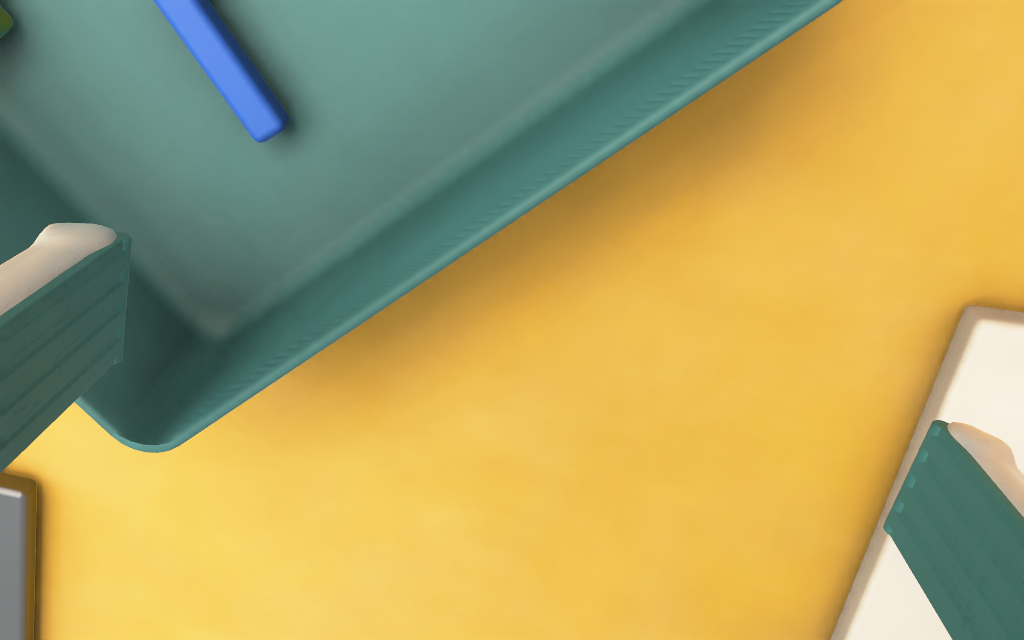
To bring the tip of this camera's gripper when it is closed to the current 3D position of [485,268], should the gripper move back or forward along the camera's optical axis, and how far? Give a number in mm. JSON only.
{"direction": "forward", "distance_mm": 56}

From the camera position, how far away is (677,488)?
0.256 meters

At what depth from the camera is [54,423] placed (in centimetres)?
25.5

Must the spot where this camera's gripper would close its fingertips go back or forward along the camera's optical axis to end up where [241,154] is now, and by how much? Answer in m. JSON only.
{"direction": "forward", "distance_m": 0.043}

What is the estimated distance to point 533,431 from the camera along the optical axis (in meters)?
0.250

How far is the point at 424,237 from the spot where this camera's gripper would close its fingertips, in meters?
0.040

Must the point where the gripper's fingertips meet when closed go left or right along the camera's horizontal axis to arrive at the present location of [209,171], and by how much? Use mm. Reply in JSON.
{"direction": "left", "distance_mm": 72}

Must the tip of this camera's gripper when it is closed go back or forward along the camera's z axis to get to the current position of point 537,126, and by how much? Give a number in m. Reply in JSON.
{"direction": "forward", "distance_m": 0.031}

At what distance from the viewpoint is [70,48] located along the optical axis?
206mm

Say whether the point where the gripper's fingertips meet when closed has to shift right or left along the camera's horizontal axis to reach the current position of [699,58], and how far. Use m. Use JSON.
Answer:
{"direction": "right", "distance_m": 0.030}

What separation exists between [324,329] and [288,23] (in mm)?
68

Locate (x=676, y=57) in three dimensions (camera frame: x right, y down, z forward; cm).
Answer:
(3.1, -4.9, 17.6)

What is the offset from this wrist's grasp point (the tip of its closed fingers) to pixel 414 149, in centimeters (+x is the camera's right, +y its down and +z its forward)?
(-2.5, -5.0, 4.1)

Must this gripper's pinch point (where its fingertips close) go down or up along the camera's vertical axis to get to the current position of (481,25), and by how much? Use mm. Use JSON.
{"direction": "up", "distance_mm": 74}

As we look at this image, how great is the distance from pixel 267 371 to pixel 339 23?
7.5cm

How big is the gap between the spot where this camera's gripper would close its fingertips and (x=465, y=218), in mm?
35

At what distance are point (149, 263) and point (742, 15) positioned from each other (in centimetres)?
14.7

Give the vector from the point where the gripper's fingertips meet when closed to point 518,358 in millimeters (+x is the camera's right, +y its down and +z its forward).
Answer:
(-1, -2, 67)

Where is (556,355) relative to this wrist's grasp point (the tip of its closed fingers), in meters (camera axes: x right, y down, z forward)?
(0.008, -0.003, 0.067)

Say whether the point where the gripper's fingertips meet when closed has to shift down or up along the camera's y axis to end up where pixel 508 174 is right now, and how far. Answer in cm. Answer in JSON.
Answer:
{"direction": "up", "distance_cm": 4.1}
